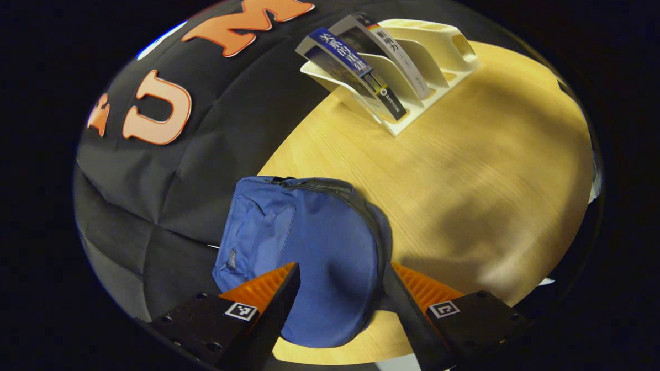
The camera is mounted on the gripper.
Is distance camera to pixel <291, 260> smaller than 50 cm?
Yes
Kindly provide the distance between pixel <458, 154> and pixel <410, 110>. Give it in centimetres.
A string stretched from pixel <458, 154> to pixel <410, 110> would measure 13.5 cm.
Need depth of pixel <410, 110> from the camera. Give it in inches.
The z-distance from the camera to pixel <410, 110> is 11.0 in.
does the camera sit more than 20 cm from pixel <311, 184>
Yes
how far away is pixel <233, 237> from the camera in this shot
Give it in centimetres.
From the viewpoint of this photo, pixel <233, 237> is 36.2 cm away.
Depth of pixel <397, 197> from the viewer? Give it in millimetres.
Measured from the camera, pixel <397, 197> is 250 mm away.
